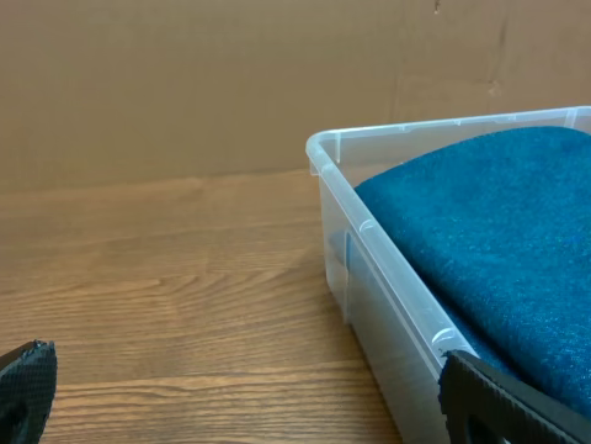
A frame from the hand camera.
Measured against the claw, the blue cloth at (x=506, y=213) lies right.
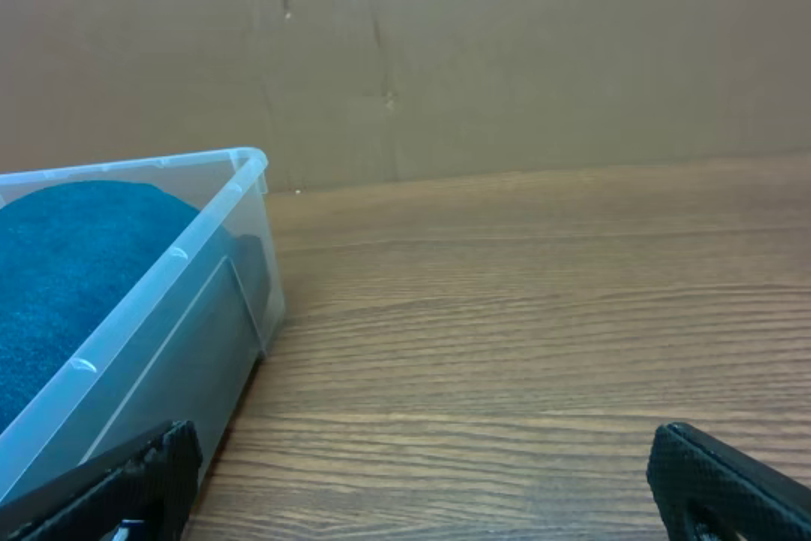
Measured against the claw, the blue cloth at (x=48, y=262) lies left.
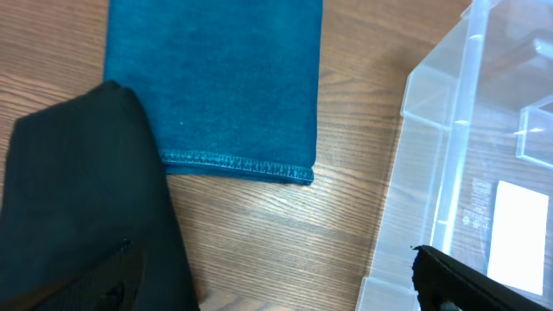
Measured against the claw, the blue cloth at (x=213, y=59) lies left.
